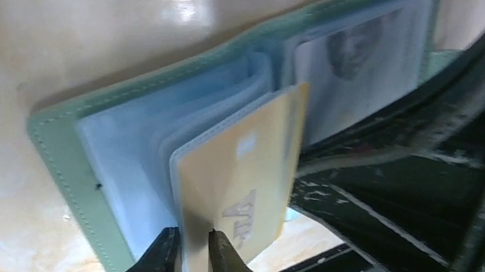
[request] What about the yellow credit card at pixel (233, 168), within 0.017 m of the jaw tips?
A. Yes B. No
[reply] B
